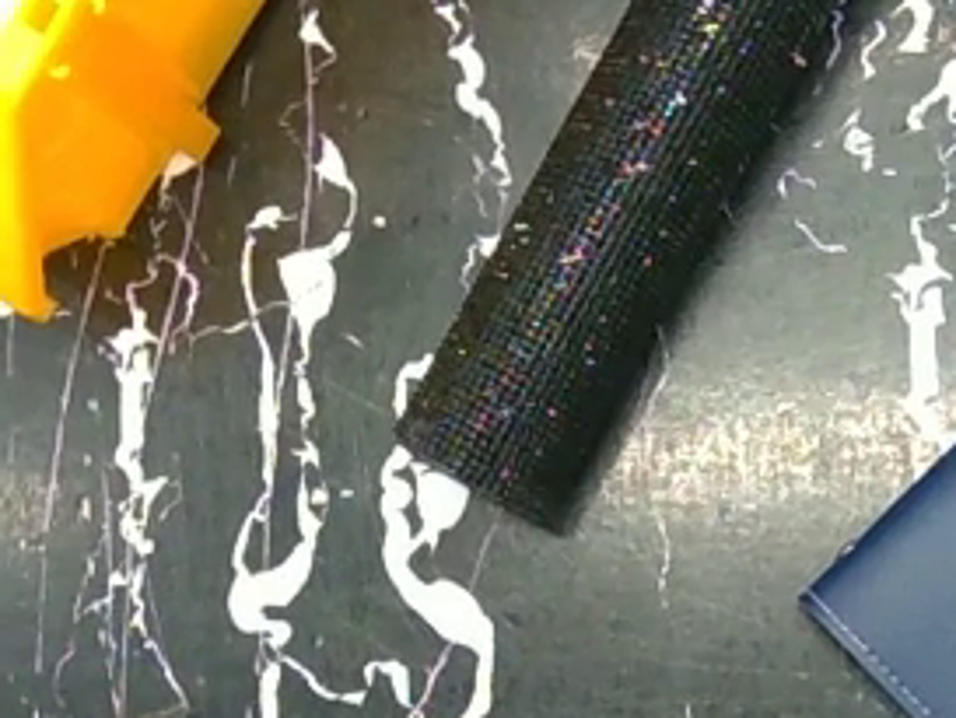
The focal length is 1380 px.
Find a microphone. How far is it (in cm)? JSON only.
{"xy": [537, 376], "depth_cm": 29.2}
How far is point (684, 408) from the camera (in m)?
0.318
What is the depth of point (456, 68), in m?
0.330
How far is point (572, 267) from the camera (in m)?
0.290
